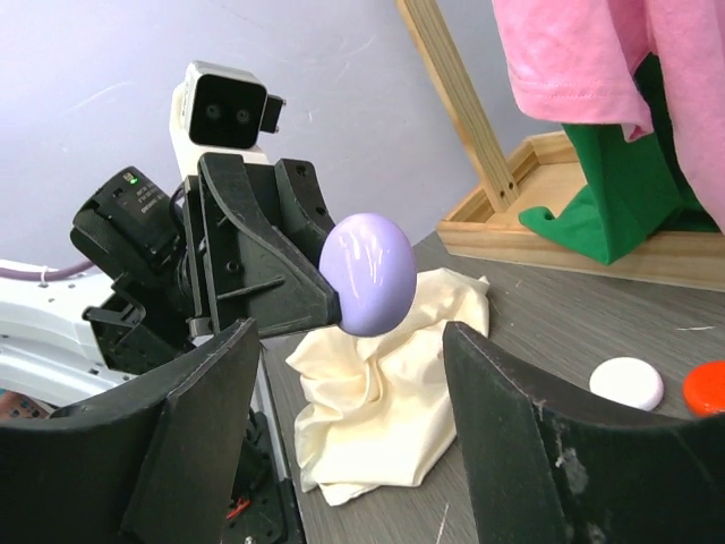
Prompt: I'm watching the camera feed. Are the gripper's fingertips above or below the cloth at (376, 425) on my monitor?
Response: The gripper's fingertips appear above the cloth at (376, 425) in the frame.

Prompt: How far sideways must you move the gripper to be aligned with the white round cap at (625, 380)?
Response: It's 207 mm right.

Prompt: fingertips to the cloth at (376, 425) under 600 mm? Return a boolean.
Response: True

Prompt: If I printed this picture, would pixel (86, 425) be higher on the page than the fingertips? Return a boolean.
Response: False.

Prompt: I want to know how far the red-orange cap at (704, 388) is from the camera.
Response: Its depth is about 300 mm.

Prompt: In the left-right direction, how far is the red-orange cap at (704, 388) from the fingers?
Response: About 239 mm right.

